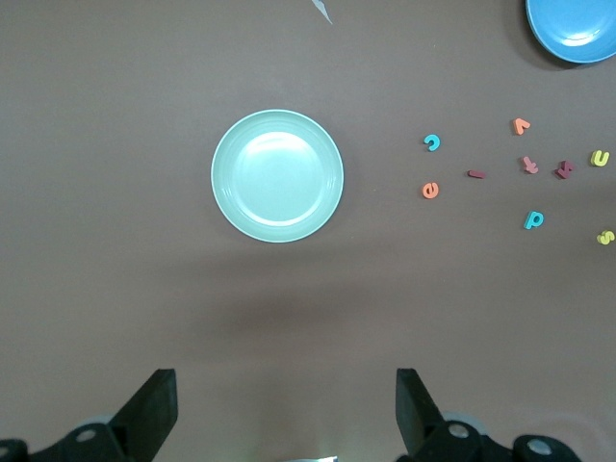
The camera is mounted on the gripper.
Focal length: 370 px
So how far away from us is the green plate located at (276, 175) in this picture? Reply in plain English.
Approximately 579 millimetres.

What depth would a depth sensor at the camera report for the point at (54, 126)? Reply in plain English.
Estimated at 545 millimetres.

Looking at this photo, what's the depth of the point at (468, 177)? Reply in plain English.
607 millimetres.

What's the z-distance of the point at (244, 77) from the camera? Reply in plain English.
Around 553 millimetres.

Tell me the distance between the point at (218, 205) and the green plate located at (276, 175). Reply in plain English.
Close to 103 millimetres.

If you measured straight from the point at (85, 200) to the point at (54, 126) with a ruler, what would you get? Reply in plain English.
Estimated: 114 millimetres.

